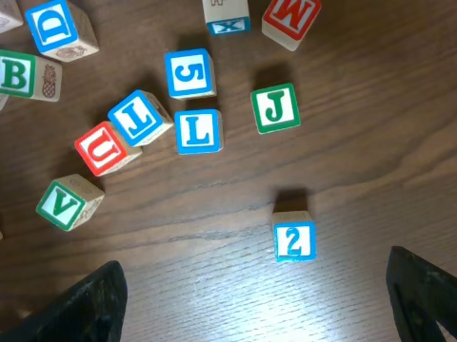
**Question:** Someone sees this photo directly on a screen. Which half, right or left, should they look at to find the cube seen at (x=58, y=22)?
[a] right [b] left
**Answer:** b

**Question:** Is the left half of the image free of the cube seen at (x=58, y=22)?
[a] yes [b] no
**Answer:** b

